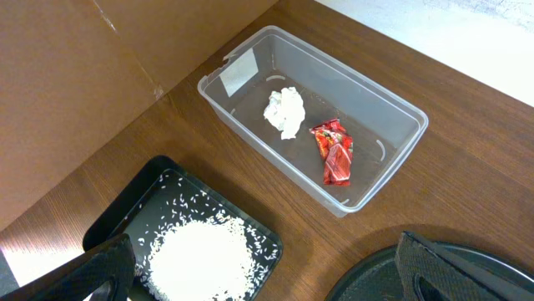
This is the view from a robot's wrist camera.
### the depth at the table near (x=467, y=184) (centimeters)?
42.1 centimetres

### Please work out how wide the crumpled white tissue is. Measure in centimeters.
7.2 centimetres

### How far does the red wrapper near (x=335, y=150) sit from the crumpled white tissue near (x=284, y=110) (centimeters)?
11.6 centimetres

